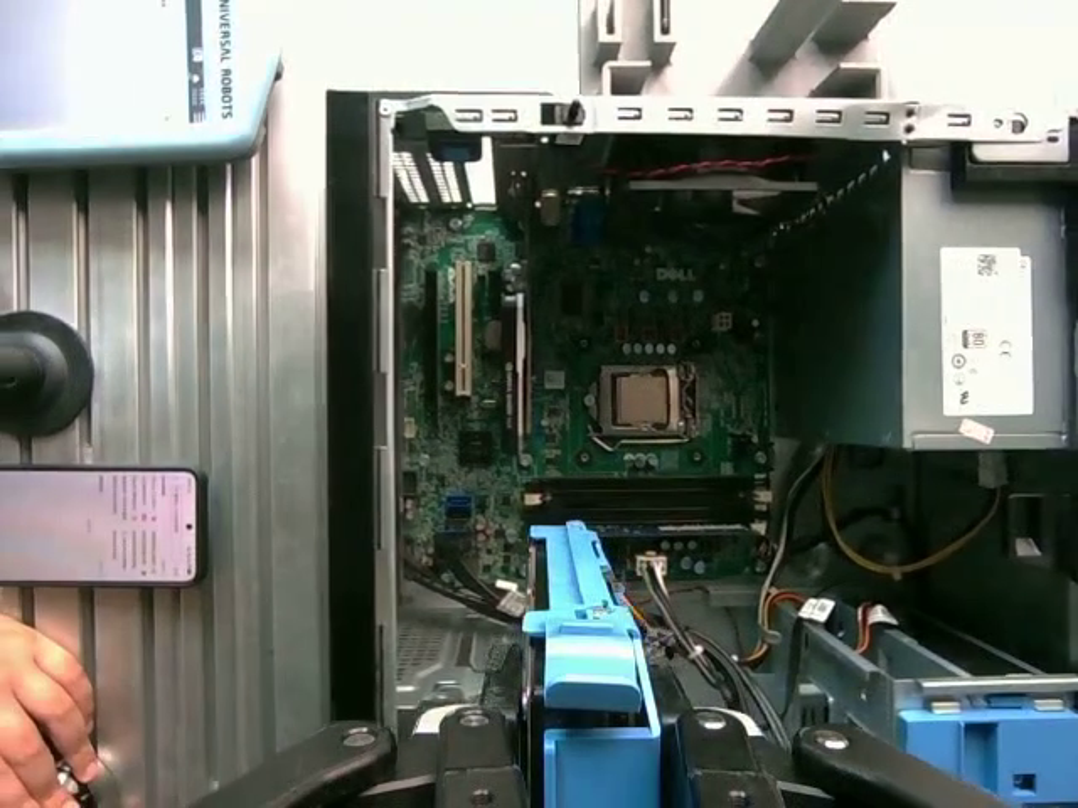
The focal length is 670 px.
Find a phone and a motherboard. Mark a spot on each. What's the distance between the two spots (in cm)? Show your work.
Phone: at (80, 526), depth ≈ 43.1 cm
Motherboard: at (585, 374), depth ≈ 43.9 cm
Gap across the image ≈ 34.5 cm
Depth gap = 43.9 - 43.1 = 0.8 cm
Distance = √(gap across the image² + depth gap²) = √(34.5² + 0.8²) = 34.5 cm
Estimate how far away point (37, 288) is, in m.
0.440
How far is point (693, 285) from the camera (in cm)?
44.1
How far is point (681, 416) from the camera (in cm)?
44.0
